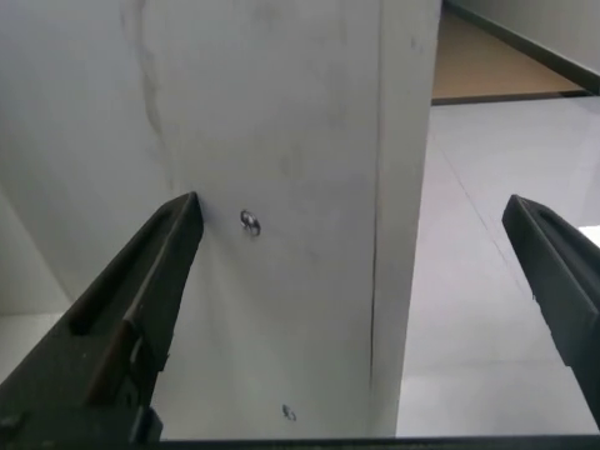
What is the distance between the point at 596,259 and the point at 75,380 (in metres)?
0.11

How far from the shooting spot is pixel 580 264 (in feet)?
0.29

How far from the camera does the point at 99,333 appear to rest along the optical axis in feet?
0.26

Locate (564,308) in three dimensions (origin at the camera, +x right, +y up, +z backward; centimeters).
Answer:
(6.0, -1.9, -8.8)

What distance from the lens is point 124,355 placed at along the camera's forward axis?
0.251 ft

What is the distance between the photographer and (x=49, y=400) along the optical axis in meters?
0.06

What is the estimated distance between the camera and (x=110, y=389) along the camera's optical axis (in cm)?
7.1

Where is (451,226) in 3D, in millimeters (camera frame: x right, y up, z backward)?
(421, -5, -1109)

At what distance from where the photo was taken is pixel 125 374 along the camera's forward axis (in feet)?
0.25

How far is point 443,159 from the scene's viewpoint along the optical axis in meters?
1.38

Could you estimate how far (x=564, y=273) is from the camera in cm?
8.8

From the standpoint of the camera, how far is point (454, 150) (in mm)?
1407

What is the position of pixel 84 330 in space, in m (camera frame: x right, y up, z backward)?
(-0.041, -0.020, -0.080)
